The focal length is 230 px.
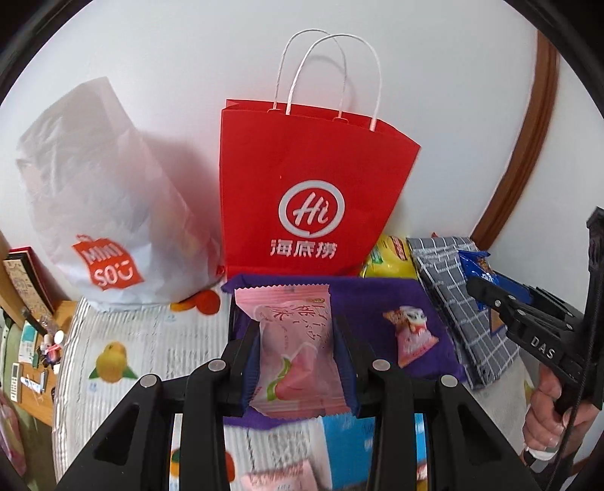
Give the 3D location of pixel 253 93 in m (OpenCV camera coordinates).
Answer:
(-0.061, -0.231, 0.252)

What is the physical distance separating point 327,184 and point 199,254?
200 mm

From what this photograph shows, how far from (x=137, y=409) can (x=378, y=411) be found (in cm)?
8.2

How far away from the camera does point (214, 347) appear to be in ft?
0.942

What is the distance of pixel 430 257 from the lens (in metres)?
0.440

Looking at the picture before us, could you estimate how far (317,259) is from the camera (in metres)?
0.348

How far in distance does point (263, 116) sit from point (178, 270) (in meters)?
0.217

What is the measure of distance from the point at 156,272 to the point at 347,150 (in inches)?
10.61

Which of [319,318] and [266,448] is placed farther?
[266,448]

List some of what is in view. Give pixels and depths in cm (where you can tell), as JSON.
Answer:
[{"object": "purple cloth", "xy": [362, 298], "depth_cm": 38.4}, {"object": "white Miniso bag", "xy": [98, 212]}, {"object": "pink snack packet", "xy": [295, 348], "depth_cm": 10.3}, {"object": "red Hi paper bag", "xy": [313, 196], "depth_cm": 27.3}, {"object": "pink triangular snack", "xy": [412, 336], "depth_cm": 29.8}]

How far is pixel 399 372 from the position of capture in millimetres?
71

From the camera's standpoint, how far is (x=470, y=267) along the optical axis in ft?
0.540

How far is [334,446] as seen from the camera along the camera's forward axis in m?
0.169

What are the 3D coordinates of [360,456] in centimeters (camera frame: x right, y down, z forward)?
(6.1, 18.9, 16.1)

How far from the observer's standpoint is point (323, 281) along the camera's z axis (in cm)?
36.8

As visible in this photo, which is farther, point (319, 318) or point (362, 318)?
point (362, 318)

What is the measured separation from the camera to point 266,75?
237 mm
